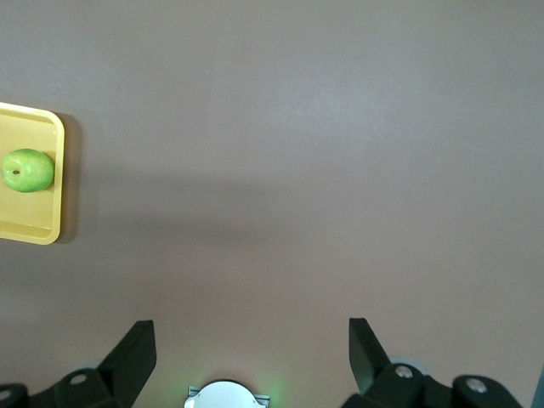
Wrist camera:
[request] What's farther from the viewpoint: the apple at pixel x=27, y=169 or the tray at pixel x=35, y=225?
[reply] The tray
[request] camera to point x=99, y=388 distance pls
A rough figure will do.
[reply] ~0.10 m
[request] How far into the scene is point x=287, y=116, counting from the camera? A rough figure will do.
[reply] ~0.62 m
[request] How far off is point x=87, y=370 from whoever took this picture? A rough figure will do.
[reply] ~0.11 m
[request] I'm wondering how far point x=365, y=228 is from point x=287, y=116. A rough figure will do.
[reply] ~0.27 m
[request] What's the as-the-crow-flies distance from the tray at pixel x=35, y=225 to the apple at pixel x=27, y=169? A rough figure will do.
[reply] ~0.15 m
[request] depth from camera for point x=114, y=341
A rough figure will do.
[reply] ~0.73 m
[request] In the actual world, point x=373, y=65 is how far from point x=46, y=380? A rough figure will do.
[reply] ~0.98 m
